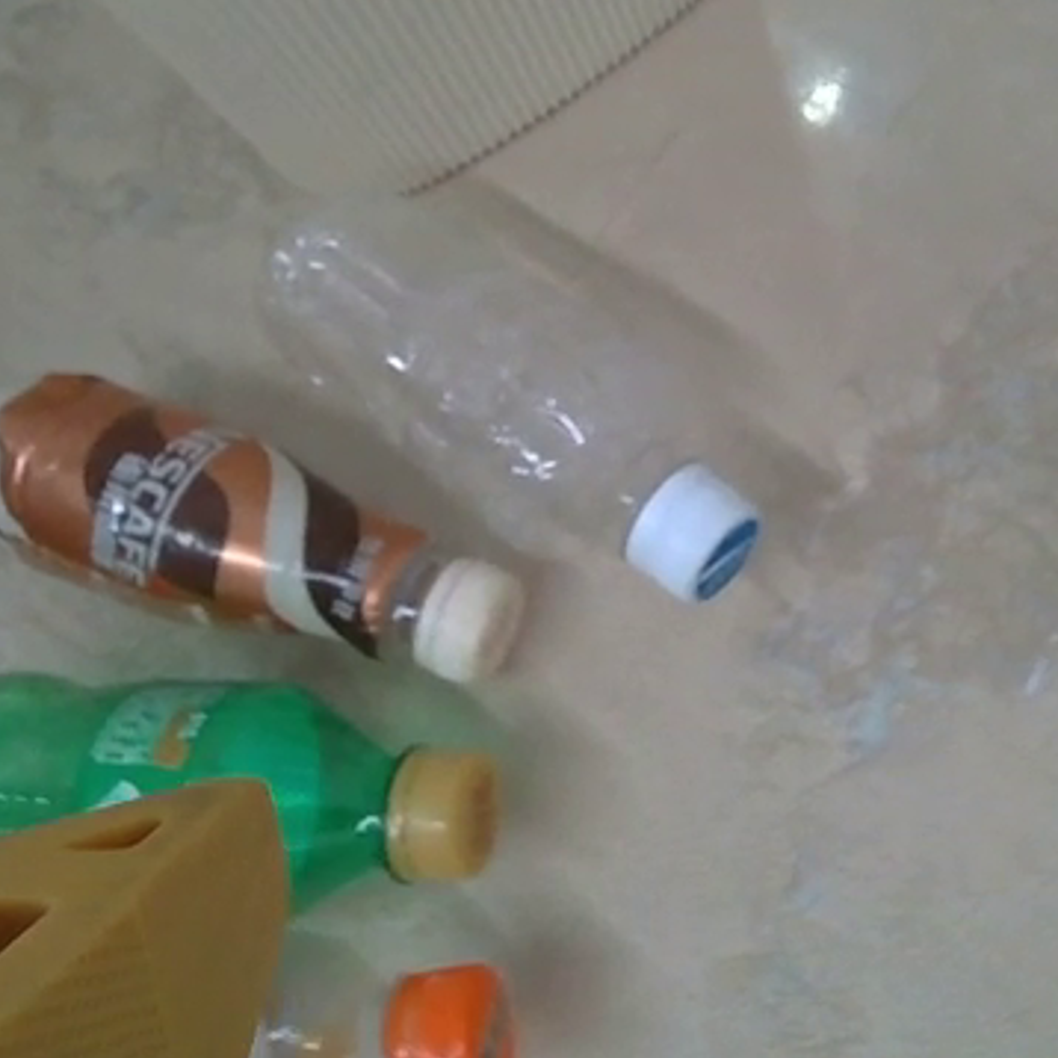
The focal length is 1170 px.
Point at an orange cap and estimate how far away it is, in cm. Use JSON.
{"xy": [444, 1021], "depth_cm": 24.9}
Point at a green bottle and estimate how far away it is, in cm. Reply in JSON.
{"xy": [25, 749], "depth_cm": 28.6}
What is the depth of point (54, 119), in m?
0.471
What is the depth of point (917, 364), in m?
0.337
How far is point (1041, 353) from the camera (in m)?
0.330
